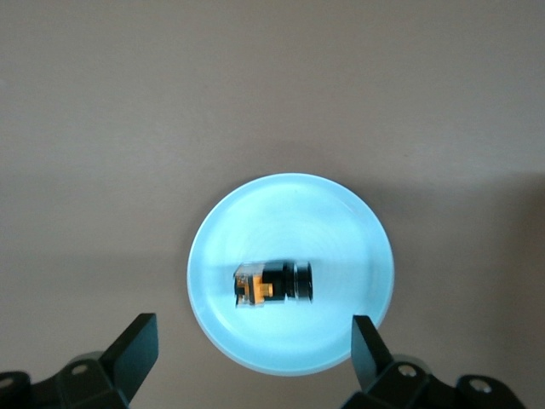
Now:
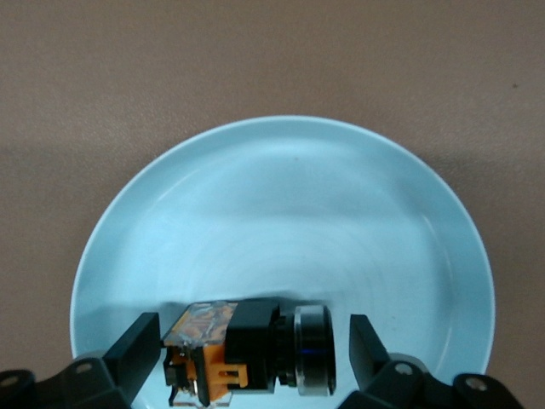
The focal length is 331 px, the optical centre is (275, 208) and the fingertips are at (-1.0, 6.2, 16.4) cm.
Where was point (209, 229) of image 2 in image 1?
[252, 225]
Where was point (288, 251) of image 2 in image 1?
[291, 237]
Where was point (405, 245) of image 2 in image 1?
[350, 234]
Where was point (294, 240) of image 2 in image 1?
[294, 231]
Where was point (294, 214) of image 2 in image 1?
[295, 218]
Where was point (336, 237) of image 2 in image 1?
[315, 230]
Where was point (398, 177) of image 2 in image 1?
[346, 202]
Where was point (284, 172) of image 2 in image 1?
[290, 198]
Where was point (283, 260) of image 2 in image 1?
[289, 241]
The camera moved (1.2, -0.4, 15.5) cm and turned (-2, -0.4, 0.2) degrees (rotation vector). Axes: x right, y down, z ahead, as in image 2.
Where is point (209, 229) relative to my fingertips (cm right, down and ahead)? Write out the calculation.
Match in image 1: (252, 225)
Lens distortion: too large to triangulate
Depth ≈ 14.8 cm
Right of the camera = (x - centre x) · depth / focal length = (209 - 275) · 14.8 / 331 = -3.0 cm
Down from the camera = (y - centre y) · depth / focal length = (229 - 208) · 14.8 / 331 = 0.9 cm
From the fingertips = (right, down, depth) - fingertips = (-3.0, 0.9, 14.8) - (-1.0, 6.2, 16.4) = (-2.0, -5.3, -1.6) cm
Would closing now pinch that exact spot? no
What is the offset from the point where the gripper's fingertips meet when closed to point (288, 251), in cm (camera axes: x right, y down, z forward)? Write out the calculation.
Match in image 1: (291, 237)
Lens distortion: small
With the camera's turn undone = (291, 237) rotated by (2, 0.4, -0.2) degrees = (293, 225)
Disparity in y = 225 - 251 = -26 px
Pixels from centre = 225 - 208 = 17 px
Depth = (focal length · move down - pixels from centre · move ahead) / disparity = (331 · (-0.4) - 17 · 15.5) / (-26) = (-132.4 - 263.5) / (-26) = -395.9 / (-26) = 15.2 cm
Right of the camera = (x - centre x) · depth / focal length = (288 - 275) · 15.2 / 331 = 0.6 cm
Down from the camera = (y - centre y) · depth / focal length = (251 - 208) · 15.2 / 331 = 2.0 cm
From the fingertips = (right, down, depth) - fingertips = (0.6, 2.0, 15.2) - (-1.0, 6.2, 16.4) = (1.6, -4.2, -1.2) cm
Would closing now pinch that exact spot? no
